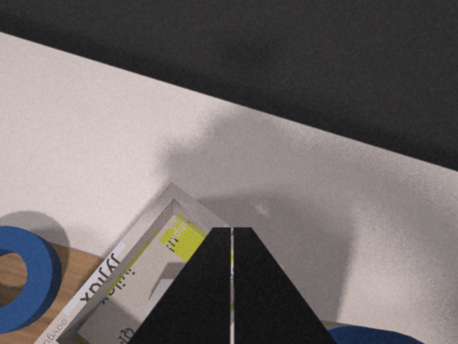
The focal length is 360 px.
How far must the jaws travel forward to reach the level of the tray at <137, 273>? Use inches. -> 3.1
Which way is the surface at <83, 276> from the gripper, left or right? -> left
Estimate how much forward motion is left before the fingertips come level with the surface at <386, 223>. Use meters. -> 0.126
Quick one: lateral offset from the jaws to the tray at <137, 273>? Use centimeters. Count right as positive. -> -5.9
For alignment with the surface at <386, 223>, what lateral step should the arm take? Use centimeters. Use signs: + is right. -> 11.2
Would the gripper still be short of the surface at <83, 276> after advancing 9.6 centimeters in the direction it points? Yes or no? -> No.
